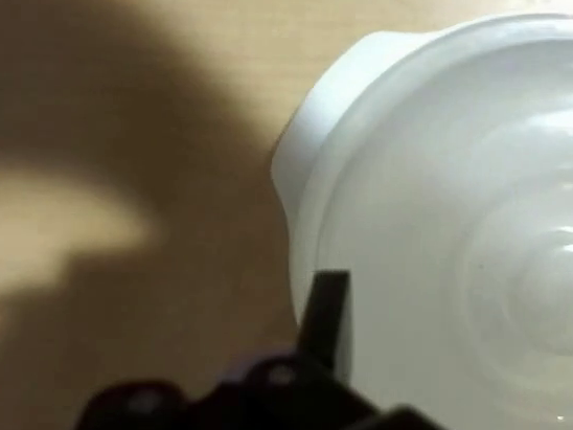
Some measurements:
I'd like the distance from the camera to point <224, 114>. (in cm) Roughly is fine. about 40 centimeters
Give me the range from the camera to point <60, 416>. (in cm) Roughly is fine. about 43 centimeters
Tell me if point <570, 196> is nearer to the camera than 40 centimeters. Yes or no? yes
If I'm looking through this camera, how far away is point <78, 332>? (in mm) about 424 millimeters
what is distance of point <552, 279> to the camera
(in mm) about 249 millimeters
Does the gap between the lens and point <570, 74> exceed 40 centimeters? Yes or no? no
